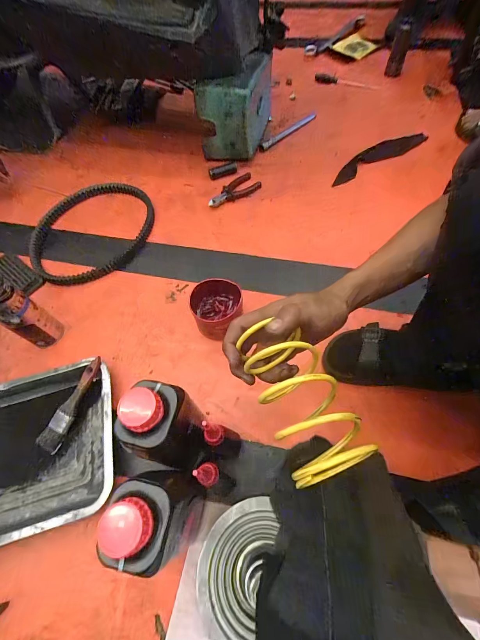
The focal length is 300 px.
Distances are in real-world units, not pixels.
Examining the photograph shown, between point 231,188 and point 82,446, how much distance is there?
2.252ft

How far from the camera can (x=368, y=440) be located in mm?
505

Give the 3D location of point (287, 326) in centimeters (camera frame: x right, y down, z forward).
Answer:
(3.8, 0.5, 24.2)

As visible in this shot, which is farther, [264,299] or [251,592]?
[264,299]

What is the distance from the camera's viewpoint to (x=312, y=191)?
0.87 meters

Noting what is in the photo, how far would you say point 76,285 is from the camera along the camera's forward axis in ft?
2.29

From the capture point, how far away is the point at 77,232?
789 mm

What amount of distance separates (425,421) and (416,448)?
0.151ft

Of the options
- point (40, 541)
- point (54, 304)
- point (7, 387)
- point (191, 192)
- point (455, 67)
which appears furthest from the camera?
point (455, 67)

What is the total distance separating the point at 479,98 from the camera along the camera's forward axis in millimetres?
1126

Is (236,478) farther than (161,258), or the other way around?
(161,258)

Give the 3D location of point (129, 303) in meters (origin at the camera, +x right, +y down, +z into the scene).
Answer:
(-0.248, -0.037, 0.669)

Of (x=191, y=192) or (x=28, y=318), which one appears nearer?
(x=28, y=318)

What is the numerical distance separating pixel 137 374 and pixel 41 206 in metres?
0.72

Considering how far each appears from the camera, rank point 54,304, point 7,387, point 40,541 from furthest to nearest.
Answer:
point 54,304 → point 7,387 → point 40,541

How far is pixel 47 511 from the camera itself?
0.47 metres

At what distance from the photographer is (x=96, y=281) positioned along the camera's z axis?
2.288 feet

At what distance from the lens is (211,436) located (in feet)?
1.30

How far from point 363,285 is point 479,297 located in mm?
268

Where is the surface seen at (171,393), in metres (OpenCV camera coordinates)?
(-0.082, 0.088, 0.354)

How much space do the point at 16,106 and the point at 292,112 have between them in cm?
91.0

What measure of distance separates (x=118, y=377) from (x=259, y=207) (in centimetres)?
54.7

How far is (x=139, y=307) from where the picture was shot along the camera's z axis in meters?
0.66
